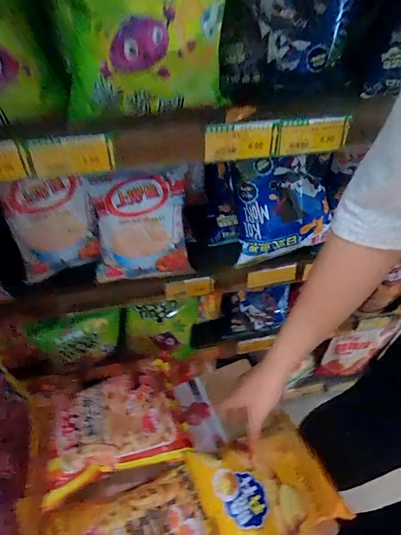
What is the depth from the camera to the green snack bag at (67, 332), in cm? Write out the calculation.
Edges: (28, 339), (119, 324)
Actual size across the view ≈ 17.1 cm
Apparent size = √((119 - 28)² + (339 - 324)²) = 92 px
Focal length ≈ 340 px
Depth = focal length · actual size / apparent size = 340 · 17.1 / 92 = 63.2 cm
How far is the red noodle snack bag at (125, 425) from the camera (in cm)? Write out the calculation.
Edges: (42, 506), (192, 443)
Actual size across the view ≈ 25.5 cm
Apparent size = √((192 - 42)² + (506 - 443)²) = 163 px
Depth = focal length · actual size / apparent size = 340 · 25.5 / 163 = 53.2 cm
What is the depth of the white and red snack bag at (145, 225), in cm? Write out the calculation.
Edges: (135, 171), (146, 278)
Actual size across the view ≈ 17.1 cm
Apparent size = √((146 - 135)² + (278 - 171)²) = 108 px
Depth = focal length · actual size / apparent size = 340 · 17.1 / 108 = 53.8 cm
